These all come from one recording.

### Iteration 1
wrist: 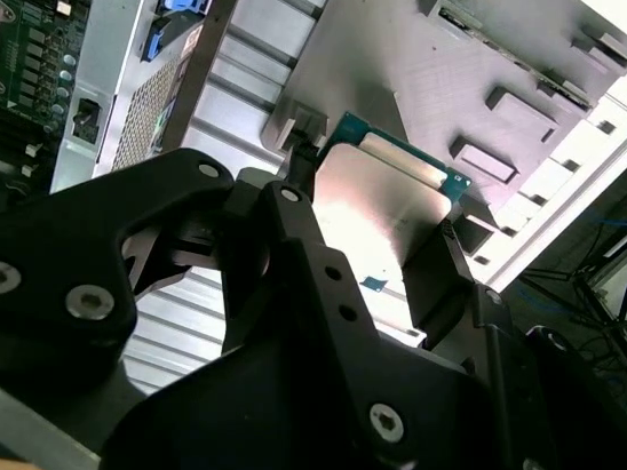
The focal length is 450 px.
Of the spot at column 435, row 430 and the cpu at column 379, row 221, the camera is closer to the spot at column 435, row 430.
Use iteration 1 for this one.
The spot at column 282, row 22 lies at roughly 33 cm from the camera.

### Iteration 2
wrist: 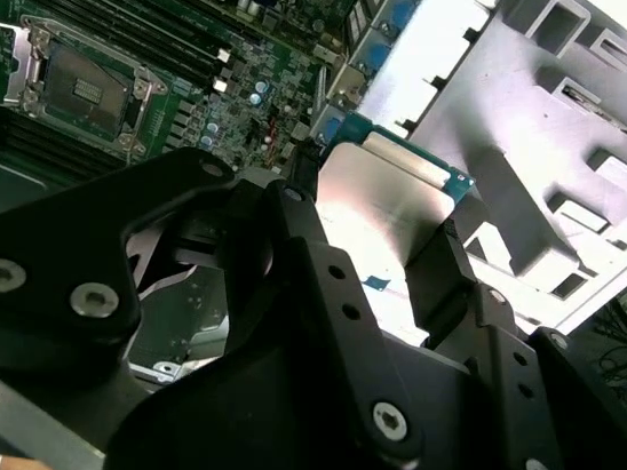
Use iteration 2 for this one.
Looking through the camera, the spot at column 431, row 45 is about 17 cm away.
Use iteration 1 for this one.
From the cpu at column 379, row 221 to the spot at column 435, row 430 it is 8 cm.
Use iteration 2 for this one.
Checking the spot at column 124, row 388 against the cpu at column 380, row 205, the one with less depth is the spot at column 124, row 388.
